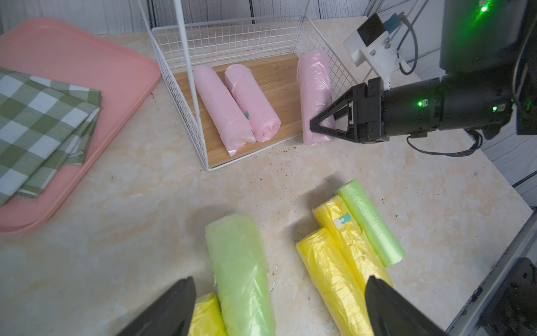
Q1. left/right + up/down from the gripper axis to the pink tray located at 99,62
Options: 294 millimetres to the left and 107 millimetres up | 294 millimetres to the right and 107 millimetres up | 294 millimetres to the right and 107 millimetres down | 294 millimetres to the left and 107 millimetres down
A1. 294 millimetres to the left and 107 millimetres up

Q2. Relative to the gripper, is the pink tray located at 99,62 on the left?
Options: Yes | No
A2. Yes

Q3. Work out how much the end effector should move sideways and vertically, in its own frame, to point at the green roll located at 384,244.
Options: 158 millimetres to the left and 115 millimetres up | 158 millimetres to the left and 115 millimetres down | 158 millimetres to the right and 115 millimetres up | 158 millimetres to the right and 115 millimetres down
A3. 158 millimetres to the right and 115 millimetres down

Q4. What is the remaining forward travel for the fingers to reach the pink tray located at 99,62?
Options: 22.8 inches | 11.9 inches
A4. 11.9 inches

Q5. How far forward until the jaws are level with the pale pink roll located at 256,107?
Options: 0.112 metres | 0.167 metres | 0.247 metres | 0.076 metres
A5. 0.247 metres

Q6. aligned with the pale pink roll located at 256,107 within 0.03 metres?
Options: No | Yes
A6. No

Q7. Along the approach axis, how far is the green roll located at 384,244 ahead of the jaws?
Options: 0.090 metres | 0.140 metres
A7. 0.140 metres

